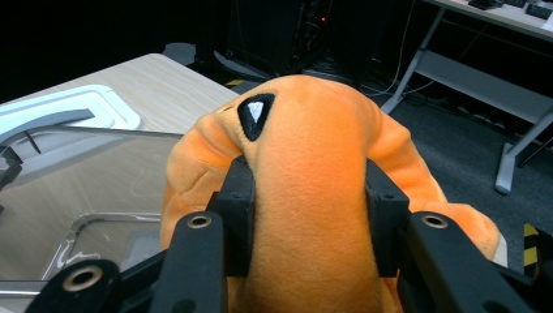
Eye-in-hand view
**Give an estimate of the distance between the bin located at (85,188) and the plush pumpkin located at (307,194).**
16.2 in

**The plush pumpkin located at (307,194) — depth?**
2.9 in

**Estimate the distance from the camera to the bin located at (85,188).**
15.2 in

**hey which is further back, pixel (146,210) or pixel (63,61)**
pixel (63,61)

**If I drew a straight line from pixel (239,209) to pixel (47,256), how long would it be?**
14.4 in

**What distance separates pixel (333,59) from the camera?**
88.2 in

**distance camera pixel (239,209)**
2.8 in

